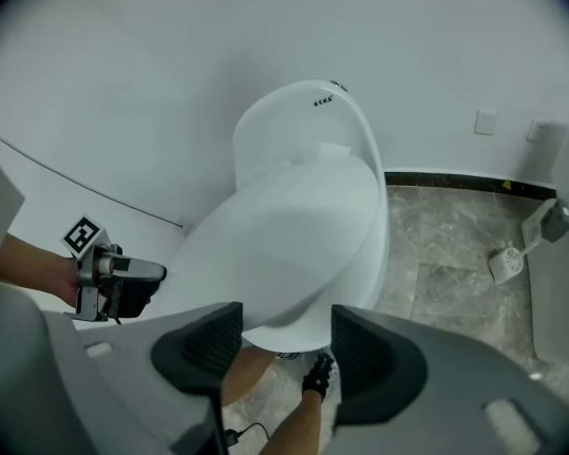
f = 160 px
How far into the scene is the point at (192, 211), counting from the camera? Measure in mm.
836 millimetres
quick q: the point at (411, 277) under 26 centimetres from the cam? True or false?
false
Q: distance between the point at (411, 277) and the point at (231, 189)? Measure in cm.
108.5 centimetres
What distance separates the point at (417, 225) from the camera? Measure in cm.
57.7 centimetres
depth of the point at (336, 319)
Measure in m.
0.084 metres
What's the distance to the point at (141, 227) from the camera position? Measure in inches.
24.7 inches
